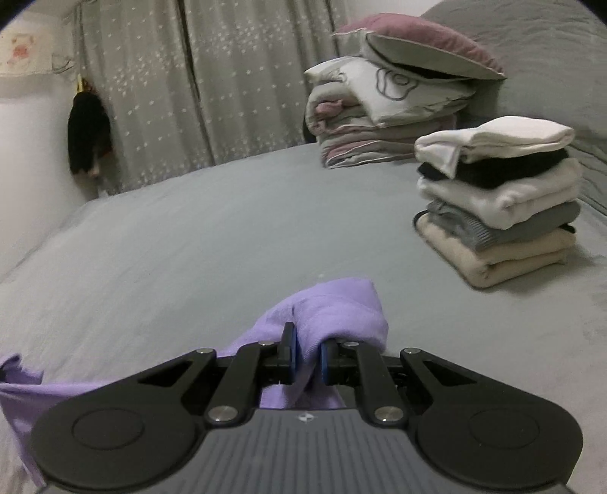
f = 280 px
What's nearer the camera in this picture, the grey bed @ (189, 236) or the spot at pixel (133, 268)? the spot at pixel (133, 268)
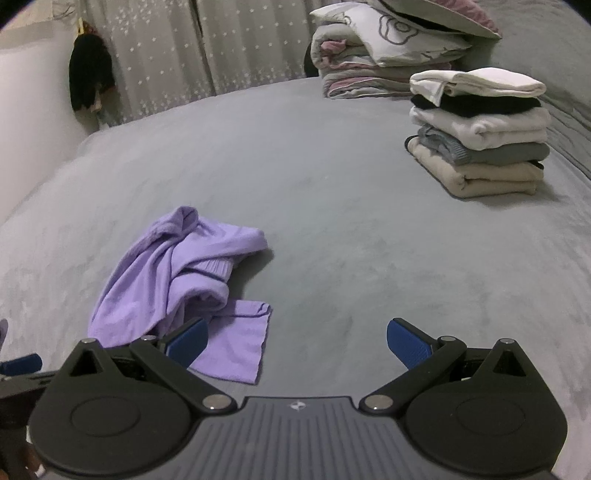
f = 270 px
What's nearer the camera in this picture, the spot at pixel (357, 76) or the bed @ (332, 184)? the bed @ (332, 184)
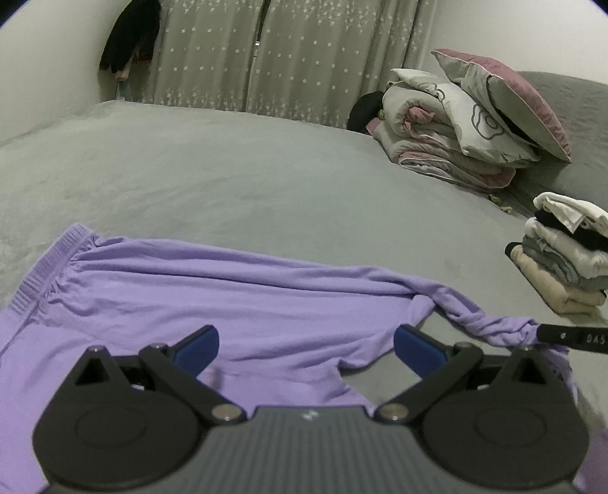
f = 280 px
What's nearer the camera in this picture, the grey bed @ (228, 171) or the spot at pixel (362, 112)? the grey bed @ (228, 171)
